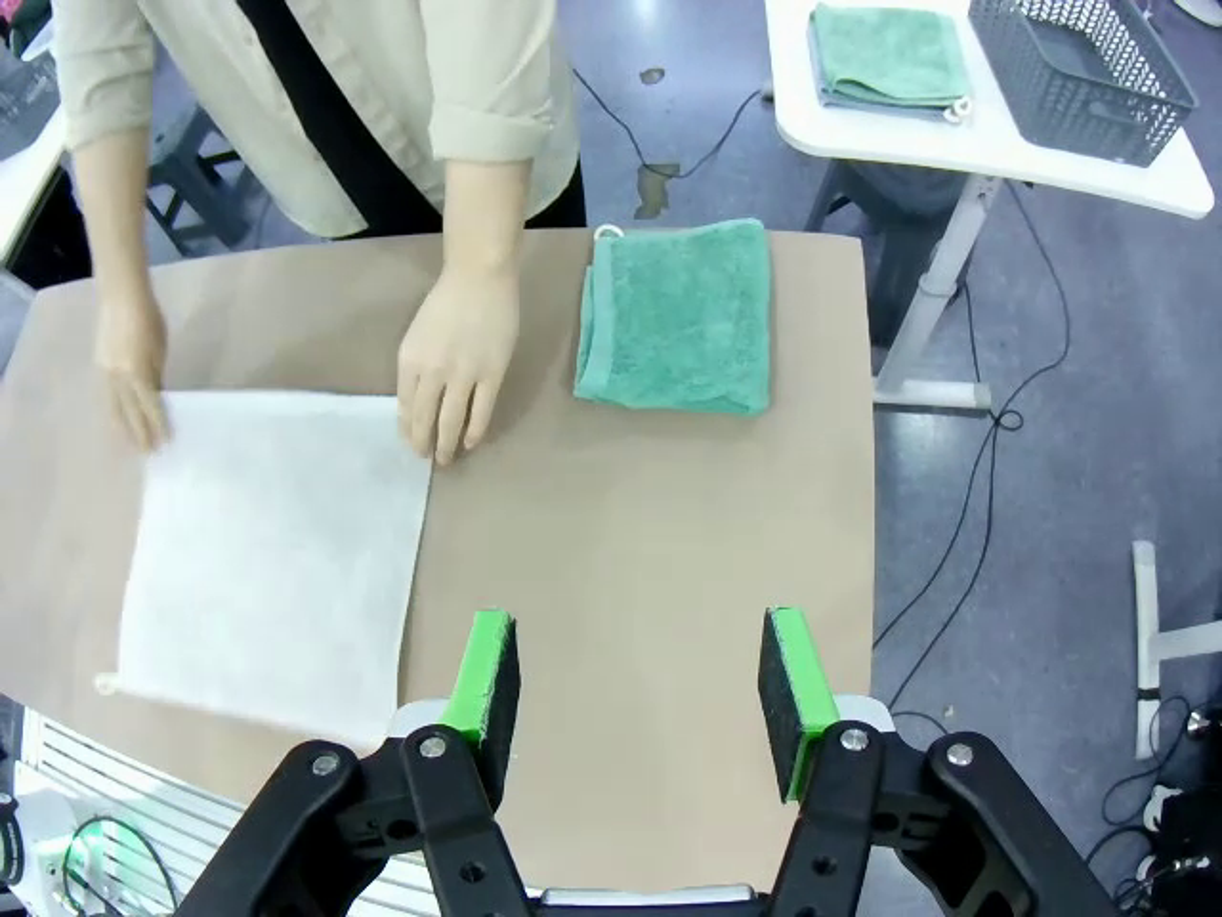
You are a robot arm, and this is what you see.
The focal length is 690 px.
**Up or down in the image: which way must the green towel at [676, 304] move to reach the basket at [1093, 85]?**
up

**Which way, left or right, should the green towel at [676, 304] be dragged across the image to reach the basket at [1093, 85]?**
right

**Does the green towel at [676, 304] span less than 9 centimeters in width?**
No

